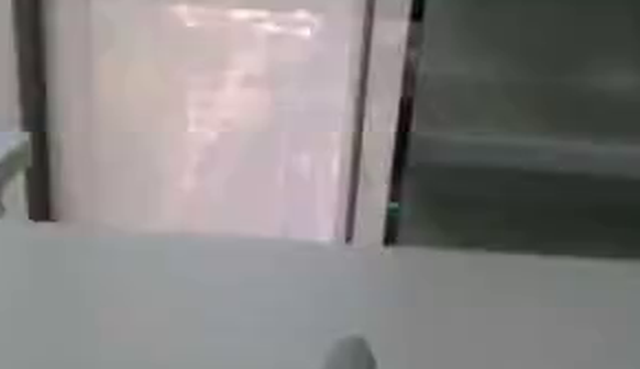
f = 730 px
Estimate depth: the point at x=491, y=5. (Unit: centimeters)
Around 131.1 cm.
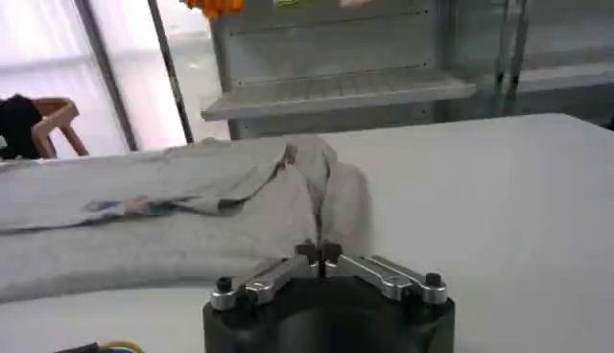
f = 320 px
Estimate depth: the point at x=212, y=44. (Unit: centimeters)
Around 133.0 cm.
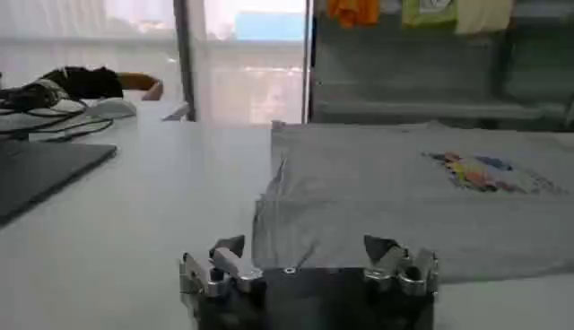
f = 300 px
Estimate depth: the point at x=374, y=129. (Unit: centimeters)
Around 62.8 cm.
